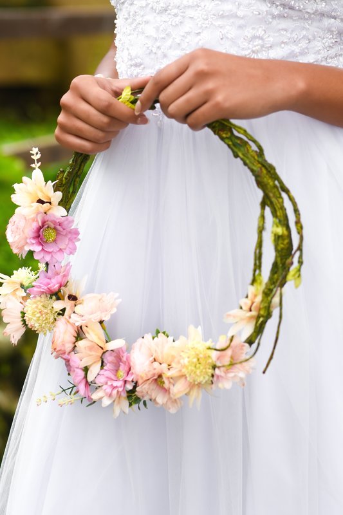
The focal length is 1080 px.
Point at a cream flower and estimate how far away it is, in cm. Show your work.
Location: (192, 365)
Opposite edges: (190, 405), (193, 326)
Span in the image = √((193 - 190)² + (405 - 326)²) = 79 px
Physical span ≈ 7.2 cm
Distance from the camera = focal length × physical span / span in the image = 1080 × 7.2 / 79 = 98.4 cm
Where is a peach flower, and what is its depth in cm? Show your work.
Location: (154, 371)
Opposite edges: (146, 334), (170, 412)
Span in the image = √((170 - 146)² + (412 - 334)²) = 82 px
Physical span ≈ 7.8 cm
Distance from the camera = focal length × physical span / span in the image = 1080 × 7.8 / 82 = 102.7 cm
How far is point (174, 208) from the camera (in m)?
1.130
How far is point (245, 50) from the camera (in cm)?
114.0
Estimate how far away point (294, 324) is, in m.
1.096
